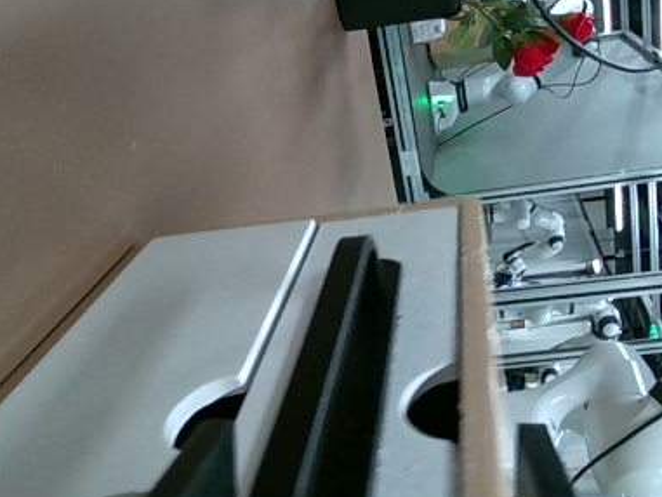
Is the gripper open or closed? The gripper is open.
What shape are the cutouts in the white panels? Rounded, like partial circles
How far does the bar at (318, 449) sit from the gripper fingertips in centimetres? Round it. about 3 cm
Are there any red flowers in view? Yes, there are red flowers near the top right.
